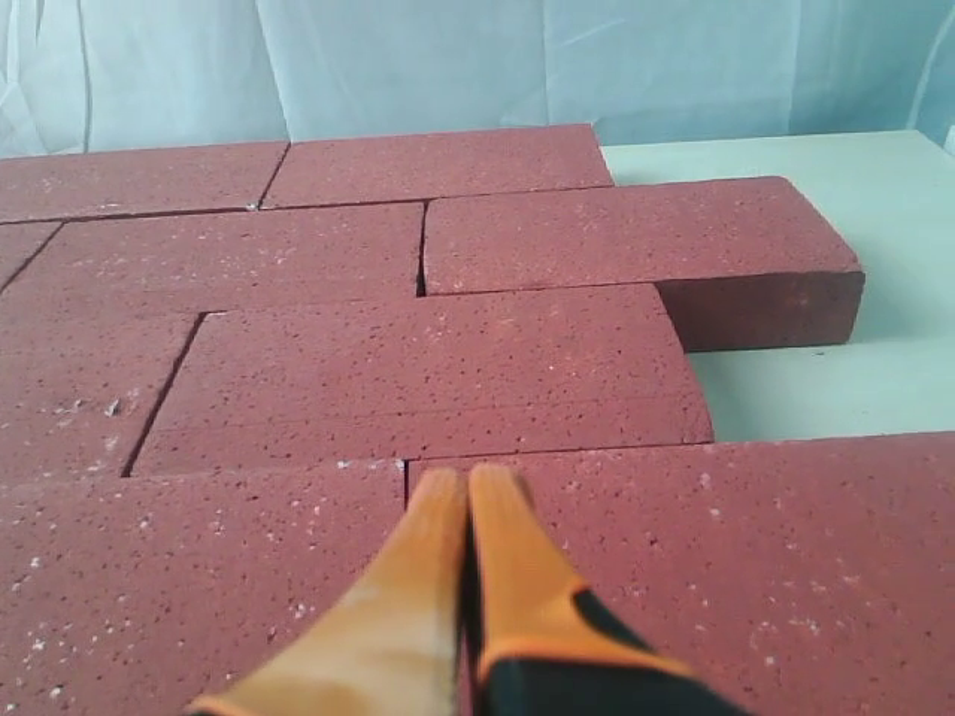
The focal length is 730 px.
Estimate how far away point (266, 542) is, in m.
0.263
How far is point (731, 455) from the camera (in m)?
0.273
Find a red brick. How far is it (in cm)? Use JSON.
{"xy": [528, 372], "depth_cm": 33.2}
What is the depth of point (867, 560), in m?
0.236
